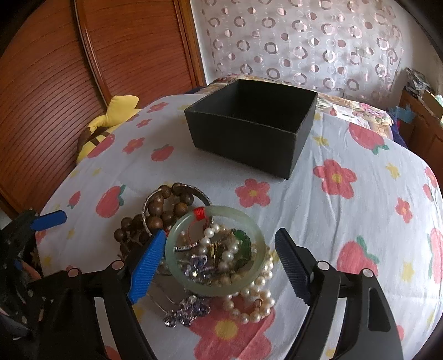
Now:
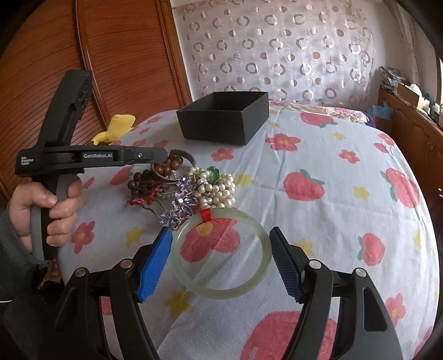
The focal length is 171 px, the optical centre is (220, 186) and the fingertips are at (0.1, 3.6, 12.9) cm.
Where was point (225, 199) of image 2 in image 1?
[258, 295]
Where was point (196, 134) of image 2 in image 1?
[213, 146]
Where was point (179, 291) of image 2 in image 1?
out of view
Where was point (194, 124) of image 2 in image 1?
[211, 133]
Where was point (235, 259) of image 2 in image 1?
out of view
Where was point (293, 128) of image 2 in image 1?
[344, 151]
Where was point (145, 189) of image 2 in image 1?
[137, 241]
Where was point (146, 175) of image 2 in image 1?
[138, 223]
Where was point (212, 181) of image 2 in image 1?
[240, 258]
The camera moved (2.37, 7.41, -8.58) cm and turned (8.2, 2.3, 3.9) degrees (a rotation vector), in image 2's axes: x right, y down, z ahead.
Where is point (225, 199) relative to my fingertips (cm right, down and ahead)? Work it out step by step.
Match in image 1: (258, 295)
Lens distortion: too large to triangulate
Depth ≈ 16.8 cm
Right of the camera = (x - centre x) * depth / focal length = (225 - 220) * 16.8 / 171 = 0.5 cm
Down from the camera = (y - centre y) * depth / focal length = (199 - 186) * 16.8 / 171 = 1.3 cm
Offset = (right, down, depth) - fingertips = (0.5, 1.3, 16.8) - (0.1, 3.6, 12.9) = (0.4, -2.3, 3.9) cm
Between the fingers? no
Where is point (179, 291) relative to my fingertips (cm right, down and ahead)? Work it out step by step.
Match in image 1: out of view, so can't triangulate
Depth ≈ 11.6 cm
Right of the camera ≈ -3.3 cm
Down from the camera ≈ 8.5 cm
Offset = (right, down, depth) - fingertips = (-3.3, 8.5, 11.6) - (0.1, 3.6, 12.9) = (-3.4, 4.9, -1.3) cm
Between the fingers? no
